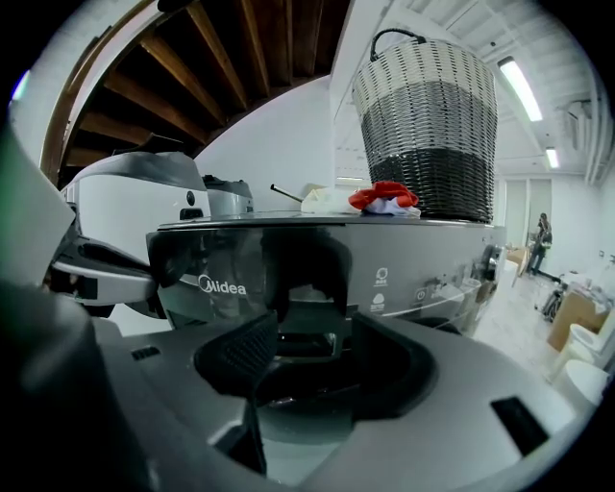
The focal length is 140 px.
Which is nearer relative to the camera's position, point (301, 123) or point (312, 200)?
point (312, 200)

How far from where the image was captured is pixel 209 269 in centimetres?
10.6

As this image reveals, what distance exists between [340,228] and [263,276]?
7.0cm

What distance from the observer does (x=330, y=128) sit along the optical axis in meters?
1.397

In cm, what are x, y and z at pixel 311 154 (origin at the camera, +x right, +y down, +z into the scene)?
(0.2, -97.6, 145.2)

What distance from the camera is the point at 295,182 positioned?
150.9 centimetres

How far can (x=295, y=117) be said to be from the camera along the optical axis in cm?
128.6

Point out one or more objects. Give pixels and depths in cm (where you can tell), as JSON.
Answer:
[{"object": "woven basket", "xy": [428, 126]}, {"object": "grey washing machine", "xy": [423, 280], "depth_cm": 12.3}]

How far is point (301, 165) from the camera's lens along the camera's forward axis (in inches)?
57.78

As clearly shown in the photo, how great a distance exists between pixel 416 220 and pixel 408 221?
0.010m

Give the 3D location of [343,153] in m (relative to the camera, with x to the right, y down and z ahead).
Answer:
(0.952, -2.661, 3.859)

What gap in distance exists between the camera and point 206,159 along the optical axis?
1242 mm

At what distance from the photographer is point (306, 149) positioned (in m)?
1.422

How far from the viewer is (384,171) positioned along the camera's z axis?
0.311 m

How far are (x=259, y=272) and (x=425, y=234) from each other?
0.152 metres

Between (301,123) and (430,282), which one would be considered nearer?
(430,282)

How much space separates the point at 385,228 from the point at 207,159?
1.881 m
